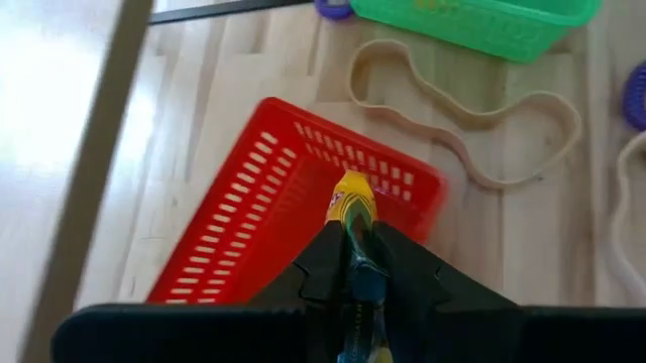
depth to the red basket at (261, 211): 22 centimetres
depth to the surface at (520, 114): 20 centimetres
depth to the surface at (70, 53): 35 centimetres
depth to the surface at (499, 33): 18 centimetres
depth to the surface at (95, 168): 30 centimetres
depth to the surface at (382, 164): 17 centimetres
